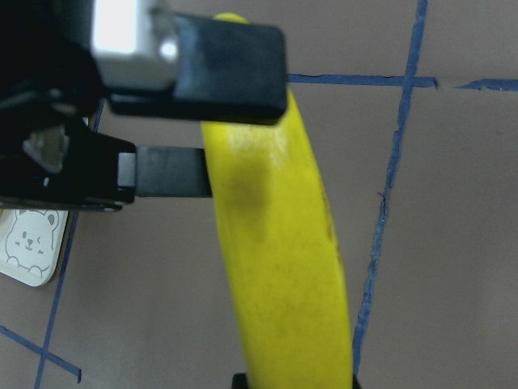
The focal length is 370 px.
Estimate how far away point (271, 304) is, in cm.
12.0
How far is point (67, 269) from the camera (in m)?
0.512
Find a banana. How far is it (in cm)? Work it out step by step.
Location: (276, 228)
Edges: (224, 258), (335, 236)
Apparent span = √((335 − 224)² + (258 − 236)²) = 113 px
Physical span ≈ 3.8 cm
Distance from the camera = focal length × physical span / apparent span = 370 × 3.8 / 113 = 12.4 cm
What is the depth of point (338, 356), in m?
0.122
